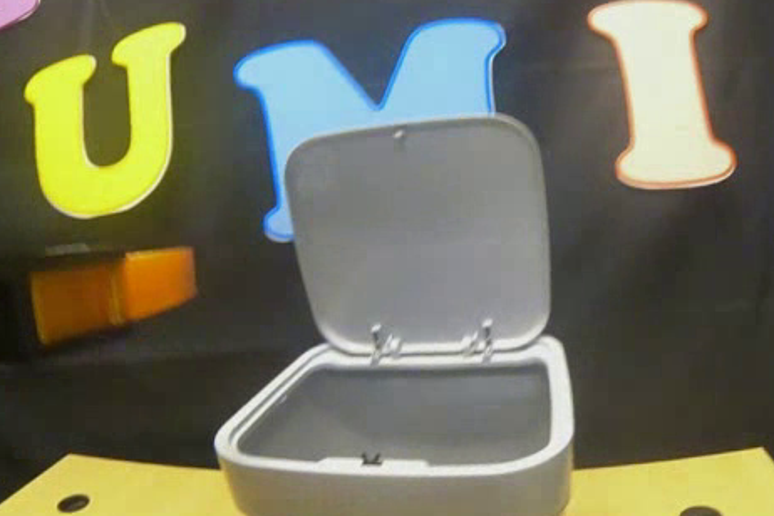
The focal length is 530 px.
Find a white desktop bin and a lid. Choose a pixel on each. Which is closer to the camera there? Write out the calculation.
White desktop bin: at (320, 448), depth ≈ 43.7 cm
Lid: at (417, 196), depth ≈ 38.7 cm
Compare the depths: 38.7 < 43.7
Closer: lid
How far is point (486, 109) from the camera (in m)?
0.607
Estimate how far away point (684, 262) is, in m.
0.658
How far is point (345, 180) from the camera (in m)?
0.385
